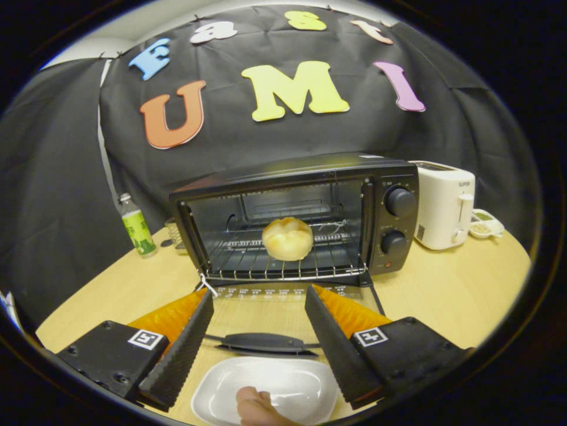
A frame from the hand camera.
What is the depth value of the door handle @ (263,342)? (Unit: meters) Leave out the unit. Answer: 0.15
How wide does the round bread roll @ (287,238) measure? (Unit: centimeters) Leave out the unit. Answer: 6
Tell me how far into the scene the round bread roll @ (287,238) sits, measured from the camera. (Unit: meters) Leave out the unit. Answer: 0.22
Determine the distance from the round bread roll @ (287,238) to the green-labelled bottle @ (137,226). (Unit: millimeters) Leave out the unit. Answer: 408
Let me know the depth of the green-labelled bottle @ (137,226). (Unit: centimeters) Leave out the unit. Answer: 43
